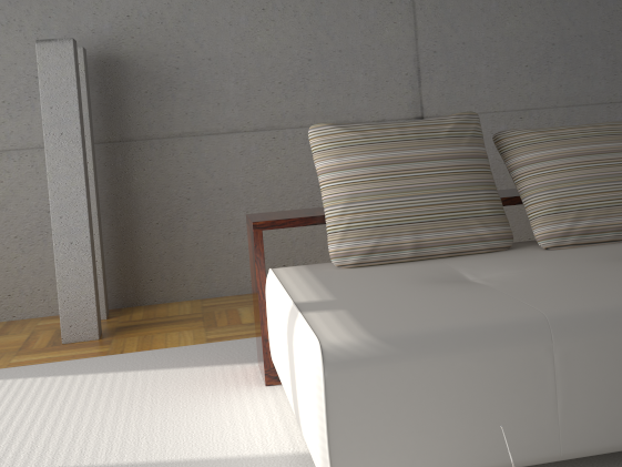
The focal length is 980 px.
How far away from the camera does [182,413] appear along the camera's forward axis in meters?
4.08

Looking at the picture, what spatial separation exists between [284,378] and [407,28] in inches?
143

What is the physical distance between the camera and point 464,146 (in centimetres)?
424

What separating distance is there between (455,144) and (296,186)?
8.42 ft

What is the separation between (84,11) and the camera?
6.39 metres

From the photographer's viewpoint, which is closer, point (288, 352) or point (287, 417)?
point (288, 352)

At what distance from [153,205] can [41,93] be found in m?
1.31

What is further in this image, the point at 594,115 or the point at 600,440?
the point at 594,115

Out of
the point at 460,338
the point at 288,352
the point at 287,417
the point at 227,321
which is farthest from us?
the point at 227,321

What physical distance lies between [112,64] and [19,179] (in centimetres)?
94

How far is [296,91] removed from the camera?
662cm

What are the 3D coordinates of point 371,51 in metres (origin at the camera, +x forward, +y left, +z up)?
(6.66, -0.42, 1.25)

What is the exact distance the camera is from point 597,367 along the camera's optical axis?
112 inches

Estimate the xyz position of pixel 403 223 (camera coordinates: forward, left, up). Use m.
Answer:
(4.03, -0.38, 0.04)

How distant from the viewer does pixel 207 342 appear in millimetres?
5348

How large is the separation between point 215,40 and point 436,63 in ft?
5.01

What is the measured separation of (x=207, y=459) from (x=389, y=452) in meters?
0.93

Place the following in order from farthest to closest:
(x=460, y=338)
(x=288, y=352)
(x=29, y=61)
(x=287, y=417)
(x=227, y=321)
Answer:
1. (x=29, y=61)
2. (x=227, y=321)
3. (x=287, y=417)
4. (x=288, y=352)
5. (x=460, y=338)

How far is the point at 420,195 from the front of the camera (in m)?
4.08

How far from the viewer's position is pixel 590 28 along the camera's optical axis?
22.5 ft

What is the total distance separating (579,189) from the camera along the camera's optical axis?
4098 mm

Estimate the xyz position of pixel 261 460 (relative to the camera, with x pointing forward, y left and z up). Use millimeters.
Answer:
(3424, 164, -764)

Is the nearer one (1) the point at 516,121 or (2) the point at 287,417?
(2) the point at 287,417
